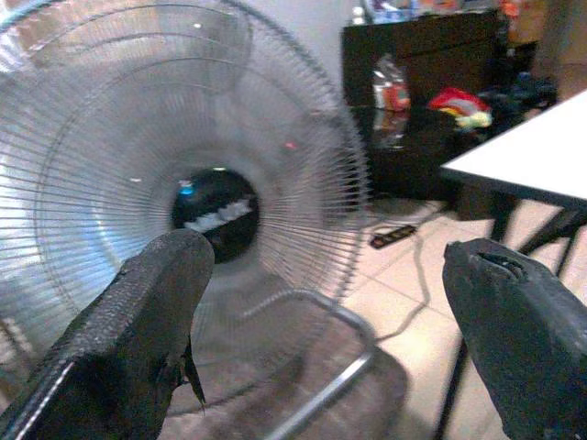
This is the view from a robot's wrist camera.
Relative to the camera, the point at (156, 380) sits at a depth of 7 cm.
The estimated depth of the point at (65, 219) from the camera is 30 cm.
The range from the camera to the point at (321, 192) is 38 cm.
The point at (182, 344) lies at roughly 8 cm from the camera.
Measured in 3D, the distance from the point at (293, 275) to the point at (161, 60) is 24 cm.
